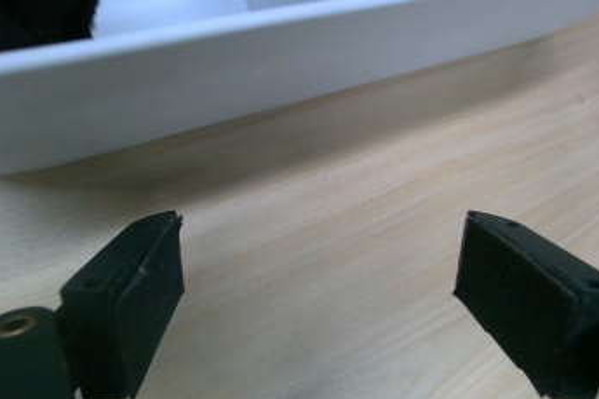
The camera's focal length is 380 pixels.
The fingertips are 3.3 centimeters off the table.
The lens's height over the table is 13.6 centimeters.
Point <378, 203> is 0.0 centimeters above the table.
